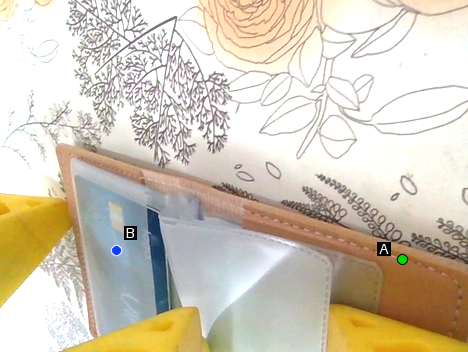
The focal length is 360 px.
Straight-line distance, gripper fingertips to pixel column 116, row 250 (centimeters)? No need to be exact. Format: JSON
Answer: {"result_cm": 8}
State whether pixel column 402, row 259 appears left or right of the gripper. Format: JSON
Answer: {"result": "right"}
